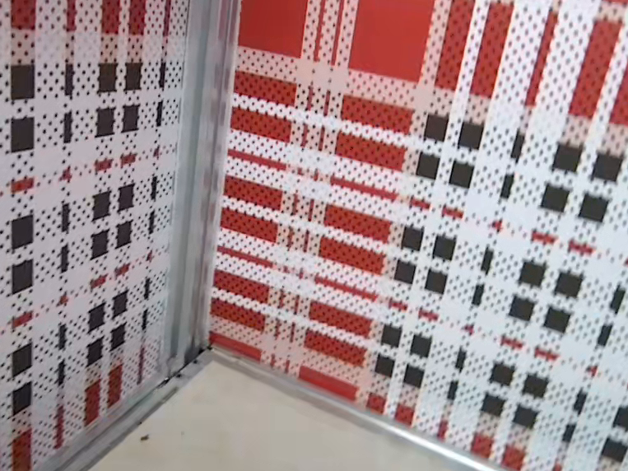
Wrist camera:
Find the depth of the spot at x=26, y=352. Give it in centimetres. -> 44.2 centimetres, roughly.
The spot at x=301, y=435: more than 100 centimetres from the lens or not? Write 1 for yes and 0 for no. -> 0
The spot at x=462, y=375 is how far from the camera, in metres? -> The spot at x=462, y=375 sits about 0.559 metres away.
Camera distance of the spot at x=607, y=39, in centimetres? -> About 42.6 centimetres from the camera.
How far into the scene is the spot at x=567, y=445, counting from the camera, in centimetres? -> It's roughly 54.1 centimetres from the lens.
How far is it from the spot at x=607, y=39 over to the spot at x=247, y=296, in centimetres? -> Around 41.1 centimetres, point to point.
